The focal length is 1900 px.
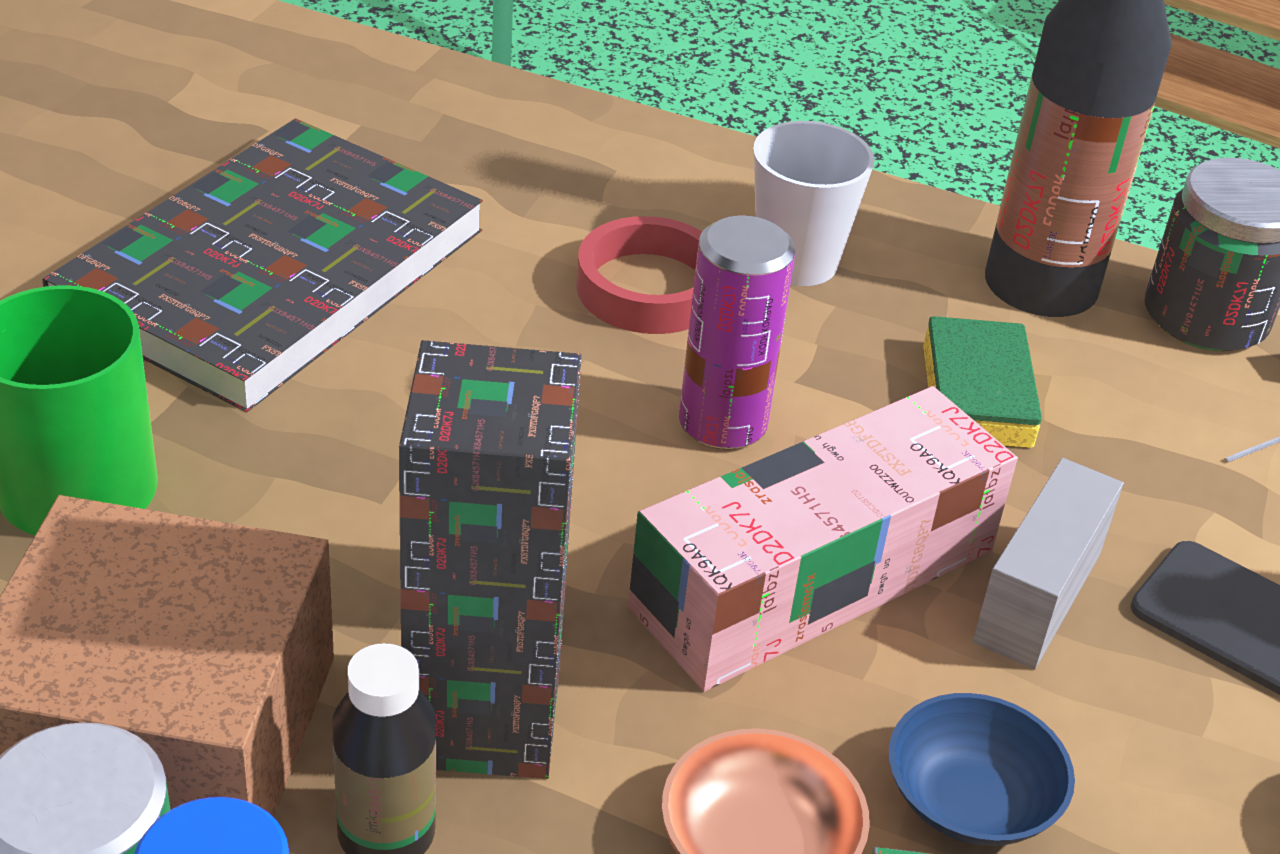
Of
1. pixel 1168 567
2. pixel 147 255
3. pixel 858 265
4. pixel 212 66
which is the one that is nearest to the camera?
pixel 1168 567

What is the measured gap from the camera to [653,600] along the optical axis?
0.976 m

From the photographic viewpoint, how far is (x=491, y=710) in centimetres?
88.3

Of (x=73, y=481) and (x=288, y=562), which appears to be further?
(x=73, y=481)

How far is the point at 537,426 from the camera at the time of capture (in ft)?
2.599

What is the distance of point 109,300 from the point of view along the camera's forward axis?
3.285 ft

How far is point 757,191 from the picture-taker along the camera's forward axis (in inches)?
47.47

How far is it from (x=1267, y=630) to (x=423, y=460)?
19.48 inches

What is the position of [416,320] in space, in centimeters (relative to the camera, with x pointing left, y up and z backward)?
(13.9, 6.6, -117.6)

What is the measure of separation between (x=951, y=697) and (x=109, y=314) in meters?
0.482

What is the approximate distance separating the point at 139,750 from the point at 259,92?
700 mm

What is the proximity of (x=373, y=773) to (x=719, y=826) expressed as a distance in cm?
17.4

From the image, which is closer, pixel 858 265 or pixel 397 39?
pixel 858 265

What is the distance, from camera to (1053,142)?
1152 millimetres

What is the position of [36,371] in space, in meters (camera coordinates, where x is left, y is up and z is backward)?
(0.328, 0.030, -1.031)

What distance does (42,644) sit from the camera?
843mm

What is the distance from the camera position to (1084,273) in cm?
120.9
